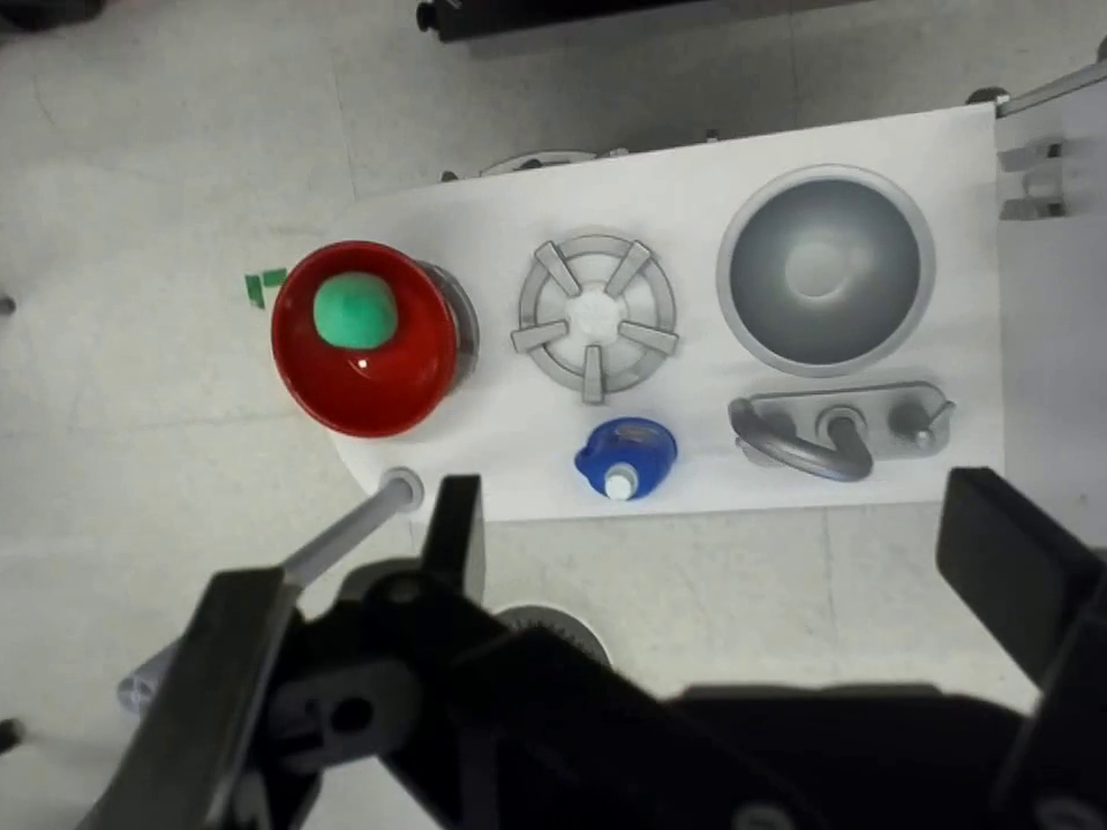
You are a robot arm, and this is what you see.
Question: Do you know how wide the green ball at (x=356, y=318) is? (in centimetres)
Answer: Approx. 6.5 cm

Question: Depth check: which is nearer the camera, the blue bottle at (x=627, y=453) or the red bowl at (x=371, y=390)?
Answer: The blue bottle

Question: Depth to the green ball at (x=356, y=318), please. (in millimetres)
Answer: Approx. 673 mm

